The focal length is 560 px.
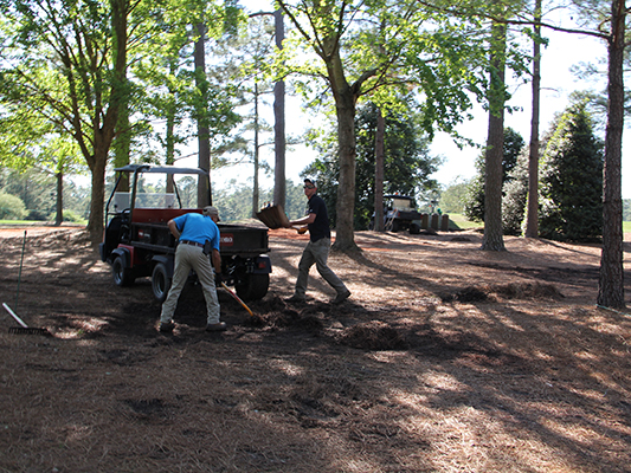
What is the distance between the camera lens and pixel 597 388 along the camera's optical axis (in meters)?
5.22

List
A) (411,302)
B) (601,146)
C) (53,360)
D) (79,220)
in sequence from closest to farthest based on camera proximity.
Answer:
(53,360) < (411,302) < (601,146) < (79,220)

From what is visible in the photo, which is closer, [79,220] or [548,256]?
[548,256]

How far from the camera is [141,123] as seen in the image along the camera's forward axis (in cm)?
1647

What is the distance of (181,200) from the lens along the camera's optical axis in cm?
1197

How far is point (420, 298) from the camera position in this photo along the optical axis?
9.91 m

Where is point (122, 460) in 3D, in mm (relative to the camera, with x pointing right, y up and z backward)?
(-1182, -1375, -3396)

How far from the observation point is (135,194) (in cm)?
1005

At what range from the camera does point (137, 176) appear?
10.2 meters

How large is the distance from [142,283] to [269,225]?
113 inches

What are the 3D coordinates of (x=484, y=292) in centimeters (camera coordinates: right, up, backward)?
(297, -99, -981)

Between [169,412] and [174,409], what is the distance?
59mm

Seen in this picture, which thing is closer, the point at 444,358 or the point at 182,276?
the point at 444,358

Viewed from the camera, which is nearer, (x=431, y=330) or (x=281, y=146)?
(x=431, y=330)

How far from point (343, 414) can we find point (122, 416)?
167 cm

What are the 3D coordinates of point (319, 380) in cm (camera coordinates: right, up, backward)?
(3, -134, -520)

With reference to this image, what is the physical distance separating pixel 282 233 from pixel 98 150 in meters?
7.37

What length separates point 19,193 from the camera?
247 ft

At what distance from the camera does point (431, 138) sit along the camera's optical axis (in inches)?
519

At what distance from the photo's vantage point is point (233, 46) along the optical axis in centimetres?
3277

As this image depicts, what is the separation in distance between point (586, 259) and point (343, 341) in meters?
13.6

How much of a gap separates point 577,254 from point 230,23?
13688 mm

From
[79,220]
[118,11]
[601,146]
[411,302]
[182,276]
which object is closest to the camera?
[182,276]
